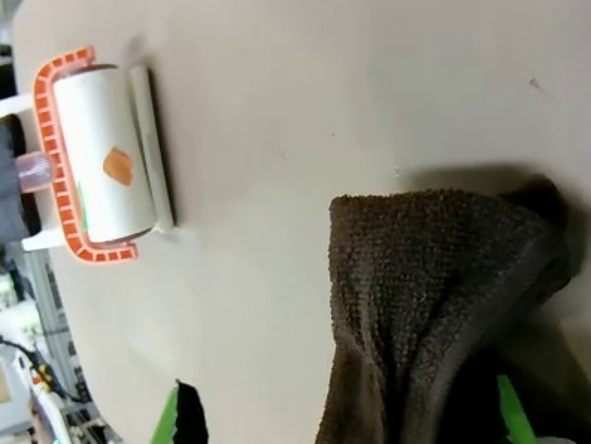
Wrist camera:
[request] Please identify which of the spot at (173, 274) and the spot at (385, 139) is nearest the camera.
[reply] It's the spot at (385, 139).
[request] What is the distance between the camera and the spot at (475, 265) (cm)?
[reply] The camera is 12.3 cm from the spot at (475, 265).
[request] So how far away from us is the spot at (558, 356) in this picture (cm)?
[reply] Somewhere near 15.2 cm.
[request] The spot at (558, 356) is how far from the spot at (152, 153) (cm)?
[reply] approx 26.5 cm
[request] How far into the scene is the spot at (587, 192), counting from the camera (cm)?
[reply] Roughly 13.4 cm.
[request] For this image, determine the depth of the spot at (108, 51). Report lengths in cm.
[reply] It's roughly 38.6 cm from the lens.
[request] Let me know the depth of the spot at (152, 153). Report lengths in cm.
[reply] It's roughly 33.4 cm from the lens.
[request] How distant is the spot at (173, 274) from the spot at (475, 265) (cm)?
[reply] 28.7 cm or so.
